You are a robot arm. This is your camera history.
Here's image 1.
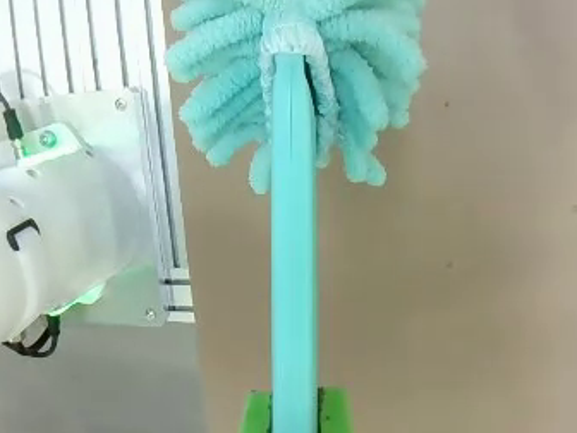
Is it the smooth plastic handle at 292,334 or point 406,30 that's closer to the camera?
the smooth plastic handle at 292,334

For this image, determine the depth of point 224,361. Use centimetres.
45.3 cm

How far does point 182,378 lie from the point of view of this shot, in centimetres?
159.0 cm

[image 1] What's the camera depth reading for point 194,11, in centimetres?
13.6 cm

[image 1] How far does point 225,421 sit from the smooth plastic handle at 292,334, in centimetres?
37.8 cm

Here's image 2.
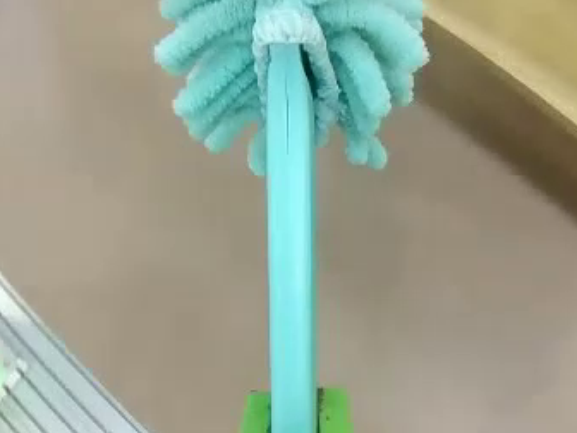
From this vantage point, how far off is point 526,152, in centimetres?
57.4 cm

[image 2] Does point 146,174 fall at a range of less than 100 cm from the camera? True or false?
true

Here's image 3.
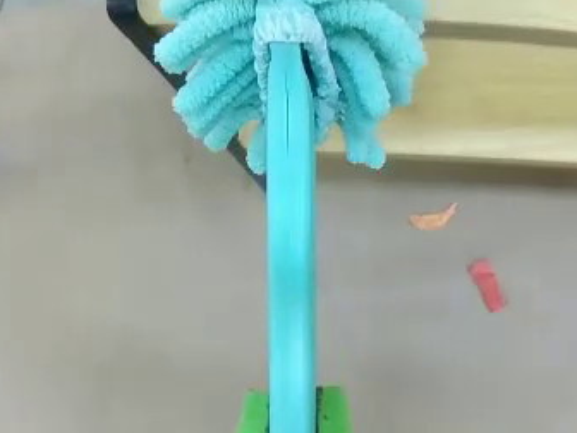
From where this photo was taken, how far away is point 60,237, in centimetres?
56.9 cm

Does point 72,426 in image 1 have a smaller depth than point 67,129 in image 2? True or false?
false

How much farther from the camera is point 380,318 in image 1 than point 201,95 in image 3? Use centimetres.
28.3 cm

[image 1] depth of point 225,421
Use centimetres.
47.1 cm

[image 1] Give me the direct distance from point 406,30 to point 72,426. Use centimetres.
187.0 cm

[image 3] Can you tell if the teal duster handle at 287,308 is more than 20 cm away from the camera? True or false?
false

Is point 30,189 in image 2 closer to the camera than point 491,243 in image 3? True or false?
false

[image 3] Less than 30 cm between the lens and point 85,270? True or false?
false

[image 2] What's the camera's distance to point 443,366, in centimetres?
53.0 cm

